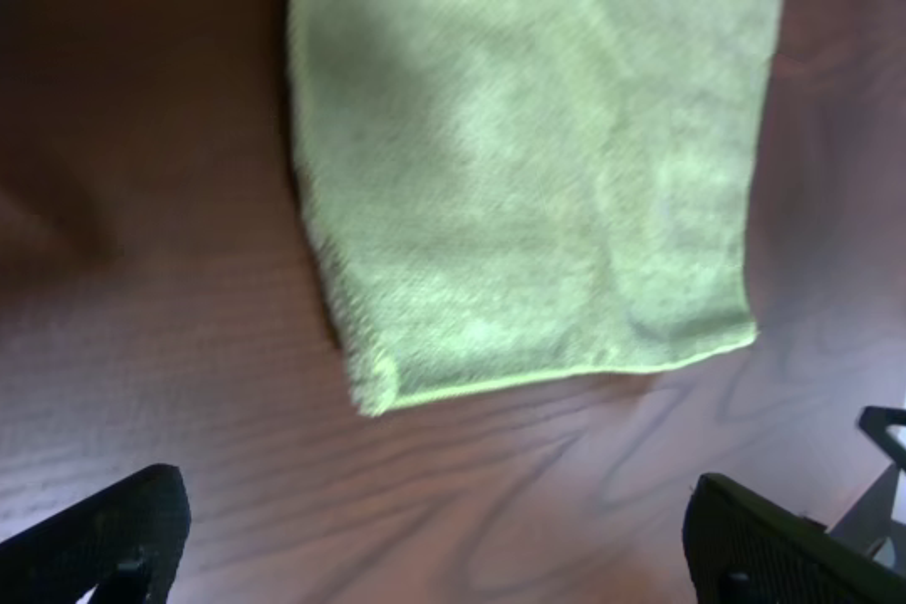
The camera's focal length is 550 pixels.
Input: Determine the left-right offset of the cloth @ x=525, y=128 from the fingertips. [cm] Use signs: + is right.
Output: +3.5
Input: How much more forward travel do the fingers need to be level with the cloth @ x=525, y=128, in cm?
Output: 14.0
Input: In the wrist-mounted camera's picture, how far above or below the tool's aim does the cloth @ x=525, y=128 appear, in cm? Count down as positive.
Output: -4.1
